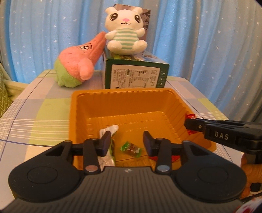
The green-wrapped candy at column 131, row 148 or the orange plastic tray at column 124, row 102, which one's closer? The green-wrapped candy
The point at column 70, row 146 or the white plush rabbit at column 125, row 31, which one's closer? The point at column 70, row 146
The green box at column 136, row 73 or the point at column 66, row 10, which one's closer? The green box at column 136, row 73
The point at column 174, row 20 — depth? 55.8 centimeters
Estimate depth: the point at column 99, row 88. 42.7 centimeters
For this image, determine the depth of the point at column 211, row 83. 68.8 centimeters
